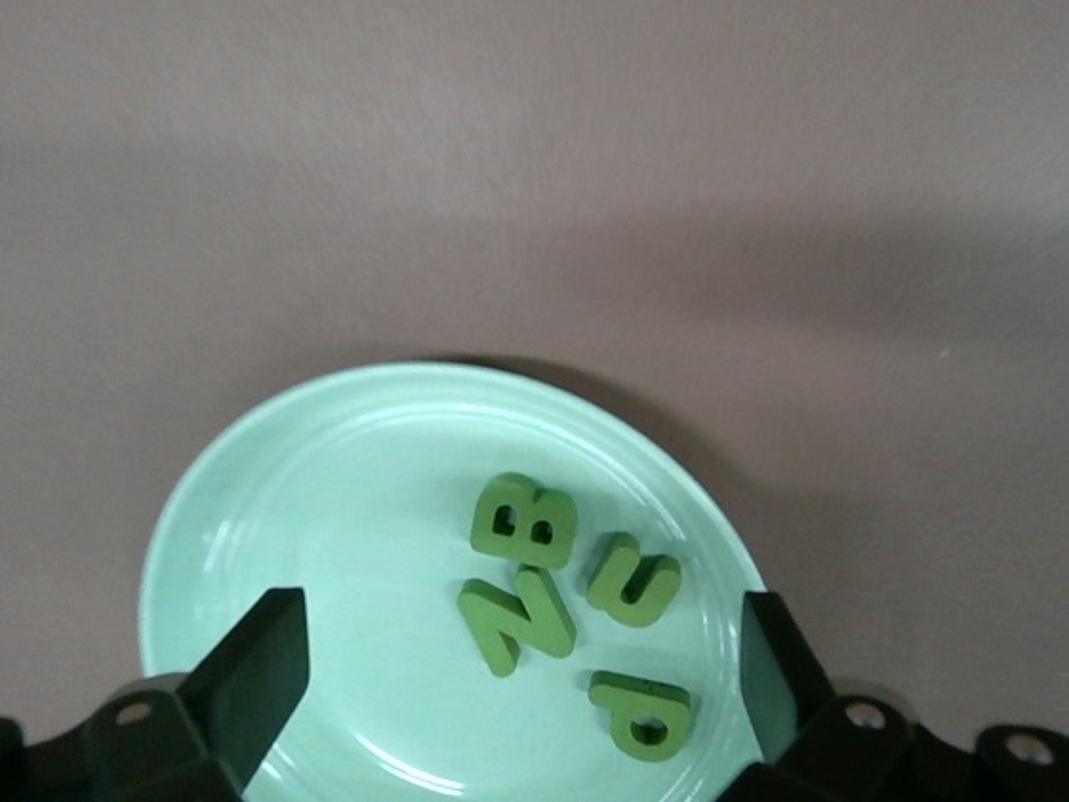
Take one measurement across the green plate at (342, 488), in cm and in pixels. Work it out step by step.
Actual span ≈ 18.6 cm
Opposite edges: (143, 582), (761, 582)
Span in the image = 761 - 143 = 618 px
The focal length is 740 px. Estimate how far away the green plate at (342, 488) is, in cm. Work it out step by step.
Depth = focal length × actual span / span in the image = 740 × 18.6 / 618 = 22.3 cm
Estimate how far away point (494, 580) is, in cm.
23.7
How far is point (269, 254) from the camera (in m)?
0.227
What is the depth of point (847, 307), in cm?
20.9
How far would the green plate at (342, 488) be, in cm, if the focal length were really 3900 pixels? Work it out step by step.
Depth = focal length × actual span / span in the image = 3900 × 18.6 / 618 = 117.4 cm
